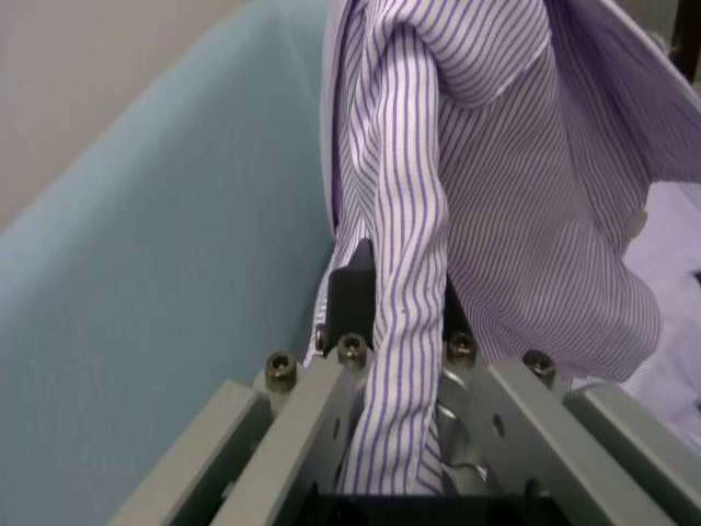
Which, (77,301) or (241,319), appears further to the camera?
(241,319)

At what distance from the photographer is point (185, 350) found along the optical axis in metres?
0.475

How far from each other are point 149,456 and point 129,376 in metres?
0.081

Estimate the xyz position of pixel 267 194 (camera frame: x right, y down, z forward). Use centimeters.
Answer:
(-13.9, -9.2, 61.9)

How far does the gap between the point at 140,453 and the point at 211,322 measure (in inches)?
5.90

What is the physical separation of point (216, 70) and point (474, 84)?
1.700 ft

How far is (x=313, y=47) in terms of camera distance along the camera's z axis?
26.58 inches

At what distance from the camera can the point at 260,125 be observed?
0.605 meters

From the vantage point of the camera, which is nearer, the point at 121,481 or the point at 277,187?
the point at 121,481

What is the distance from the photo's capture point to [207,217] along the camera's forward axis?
1.667 ft

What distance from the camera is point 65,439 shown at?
35.3 centimetres

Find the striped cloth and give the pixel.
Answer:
[411,285]

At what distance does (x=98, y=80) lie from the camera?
20.12 inches

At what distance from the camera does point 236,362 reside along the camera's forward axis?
55.2 cm

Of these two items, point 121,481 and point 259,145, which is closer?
point 121,481

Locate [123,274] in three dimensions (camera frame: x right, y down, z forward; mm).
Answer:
(-257, 8, 404)

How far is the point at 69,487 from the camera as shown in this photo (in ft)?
1.168

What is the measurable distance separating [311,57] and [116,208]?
423mm
